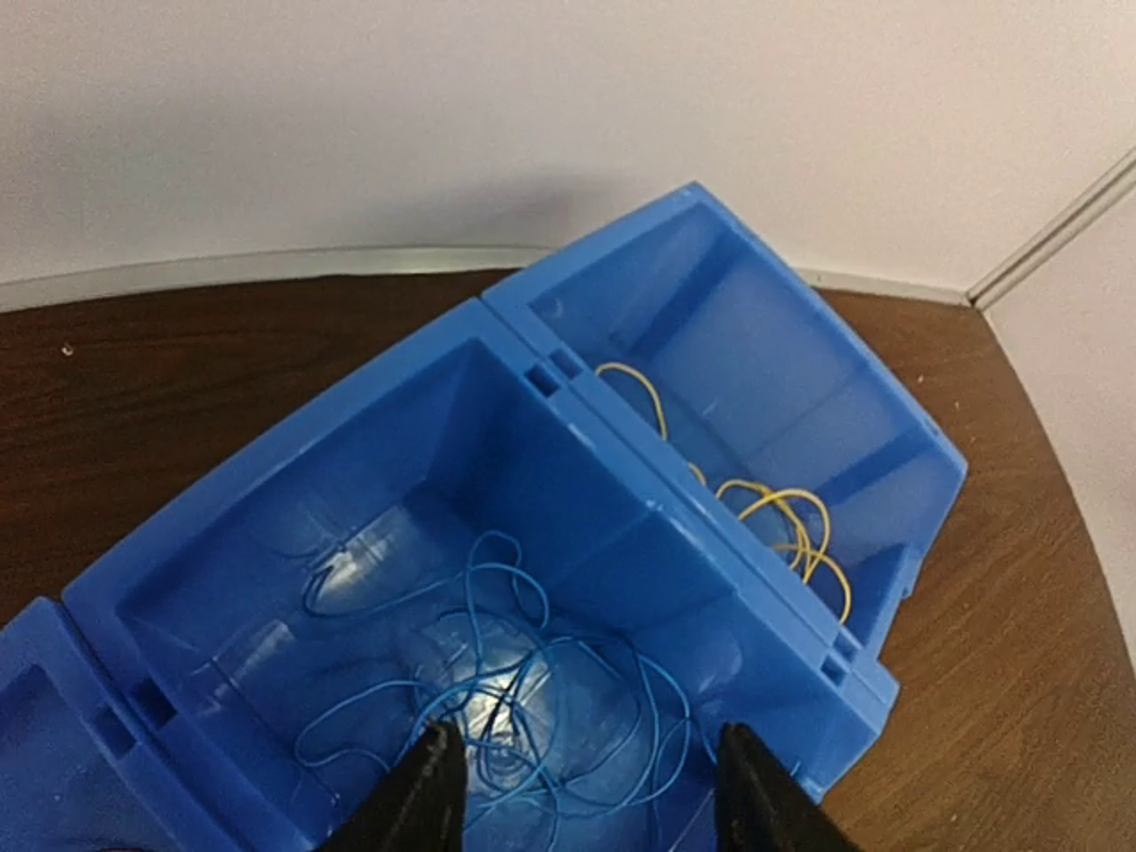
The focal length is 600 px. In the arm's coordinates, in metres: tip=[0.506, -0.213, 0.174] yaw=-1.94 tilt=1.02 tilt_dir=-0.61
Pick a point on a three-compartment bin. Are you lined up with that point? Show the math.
Three-compartment bin: at (251, 638)
Where the gripper would land, going straight down: (446, 758)
Offset right in the image ~ -0.086 m
Offset up in the image ~ 0.036 m
Image right, in the arm's axes = (cos(yaw), sin(yaw)) = (cos(-1.94), sin(-1.94)) = (-0.361, -0.933)
Image up, in the arm's axes = (-sin(yaw), cos(yaw)) = (0.933, -0.361)
Move = offset right * image right + offset up * image up = -0.086 * (-0.361, -0.933) + 0.036 * (0.933, -0.361) = (0.065, 0.067) m
Target = tip + move = (0.506, -0.213) + (0.065, 0.067) = (0.571, -0.146) m
Length of the move = sqrt(0.065**2 + 0.067**2) = 0.093 m
Lined up (within 0.02 m)? 0.093 >= 0.02, so no
